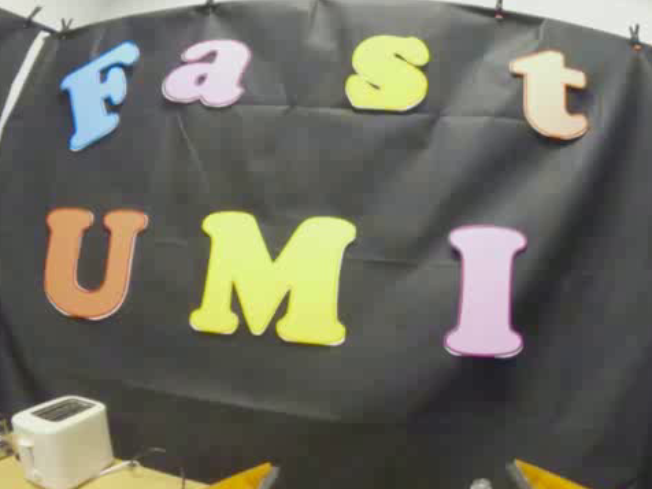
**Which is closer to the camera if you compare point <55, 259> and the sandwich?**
I can't tell, because I don't see any sandwich.

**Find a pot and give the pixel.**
No pot in view, so I can't say.

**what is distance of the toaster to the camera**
Around 66.3cm.

